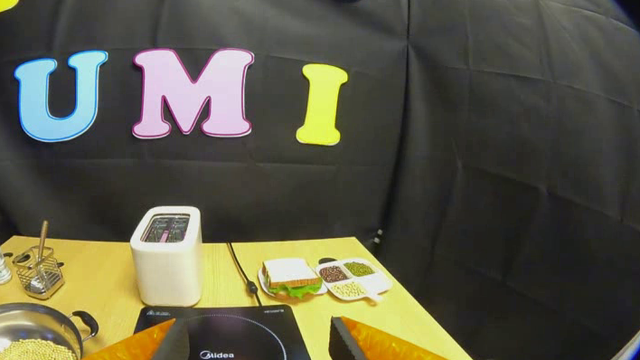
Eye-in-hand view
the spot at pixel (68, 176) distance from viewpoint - 65.2 cm
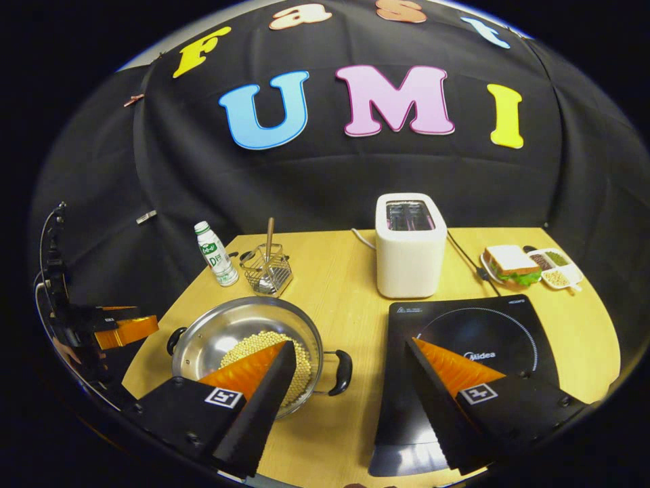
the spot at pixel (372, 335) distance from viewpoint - 35.7 cm
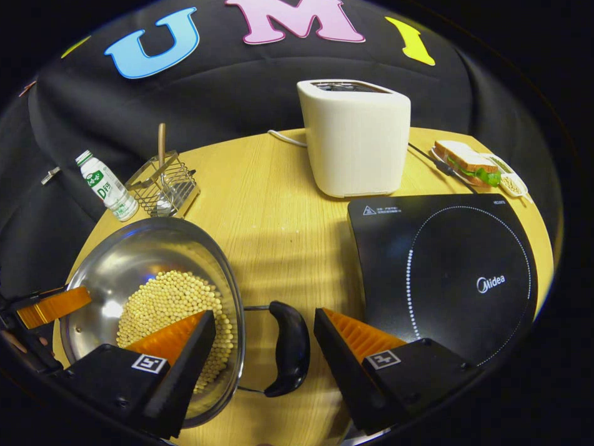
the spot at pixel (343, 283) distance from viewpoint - 20.2 cm
